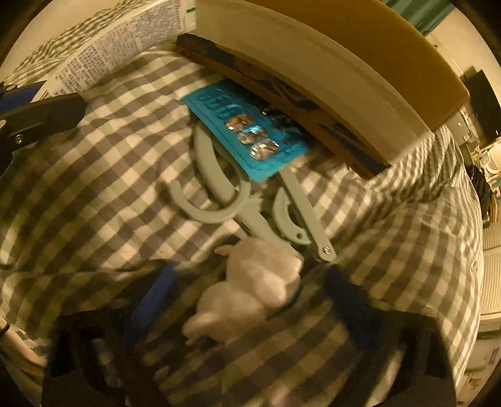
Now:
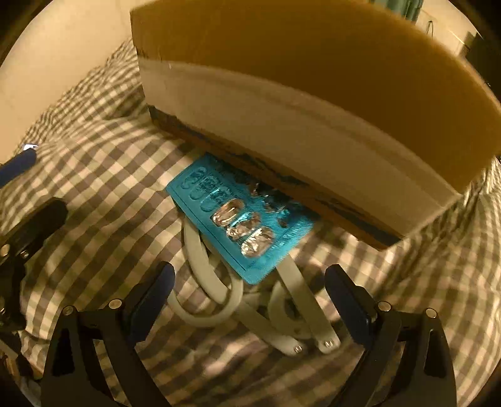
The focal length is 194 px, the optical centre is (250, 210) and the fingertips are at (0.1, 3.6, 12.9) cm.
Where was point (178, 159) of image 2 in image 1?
[196, 79]
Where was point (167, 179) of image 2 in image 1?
[184, 93]
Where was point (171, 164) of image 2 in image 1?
[190, 82]
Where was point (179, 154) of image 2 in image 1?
[198, 76]
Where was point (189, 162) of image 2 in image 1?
[206, 84]
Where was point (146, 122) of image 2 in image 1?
[169, 49]
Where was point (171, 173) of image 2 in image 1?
[188, 89]
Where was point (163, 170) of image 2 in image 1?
[182, 85]
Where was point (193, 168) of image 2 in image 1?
[209, 88]
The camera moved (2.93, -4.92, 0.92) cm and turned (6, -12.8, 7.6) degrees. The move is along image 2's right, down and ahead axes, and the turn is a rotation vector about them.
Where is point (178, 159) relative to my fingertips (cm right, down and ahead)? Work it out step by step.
Same point in image 1: (196, 79)
Lens distortion: too large to triangulate
Depth ~ 13.8 cm
Right of the camera ~ -5.6 cm
Down from the camera ~ -3.9 cm
Offset = (right, down, depth) - fingertips = (-5.6, -3.9, 13.8) - (0.1, 3.6, 12.9) = (-5.7, -7.5, 0.9) cm
Would the fingertips close on that exact spot? no
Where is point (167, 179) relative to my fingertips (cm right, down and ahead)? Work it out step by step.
Same point in image 1: (184, 93)
Lens distortion: too large to triangulate
Depth ~ 13.5 cm
Right of the camera ~ -6.2 cm
Down from the camera ~ -2.3 cm
Offset = (right, down, depth) - fingertips = (-6.2, -2.3, 13.5) - (0.1, 3.6, 12.9) = (-6.3, -5.9, 0.6) cm
Would the fingertips close on that exact spot? no
